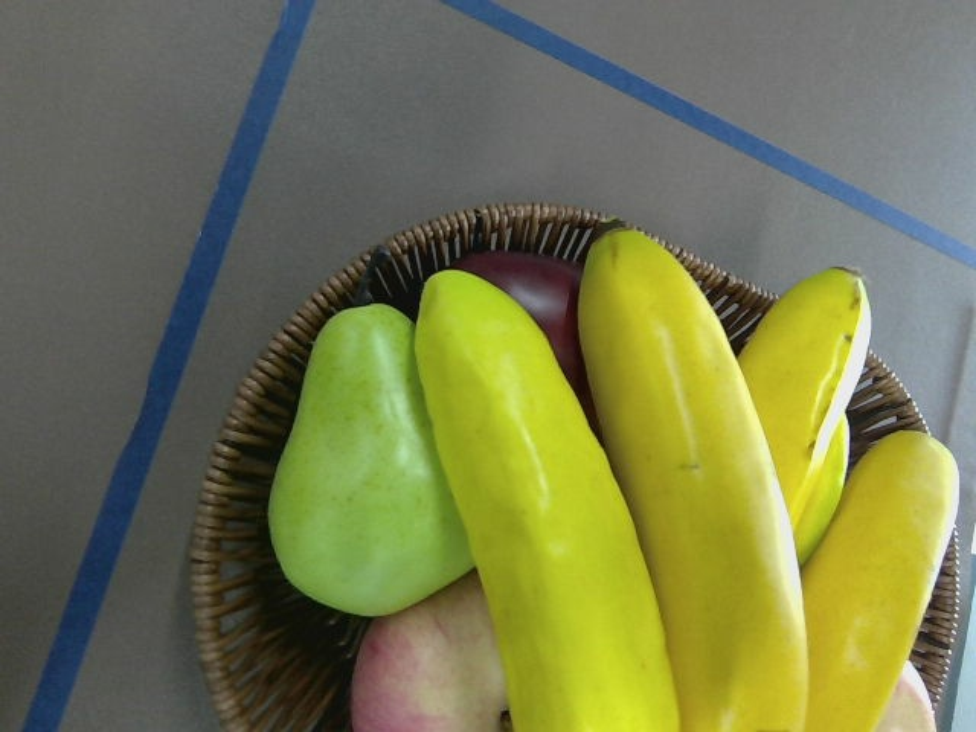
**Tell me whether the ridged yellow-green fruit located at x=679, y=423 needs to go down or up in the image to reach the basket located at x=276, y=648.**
down

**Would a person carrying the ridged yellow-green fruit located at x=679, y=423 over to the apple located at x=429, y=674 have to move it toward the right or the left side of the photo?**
left

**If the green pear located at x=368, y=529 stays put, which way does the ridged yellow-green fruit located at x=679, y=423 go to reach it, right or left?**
left

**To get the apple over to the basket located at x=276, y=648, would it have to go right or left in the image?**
left

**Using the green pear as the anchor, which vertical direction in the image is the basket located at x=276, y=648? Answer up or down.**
down

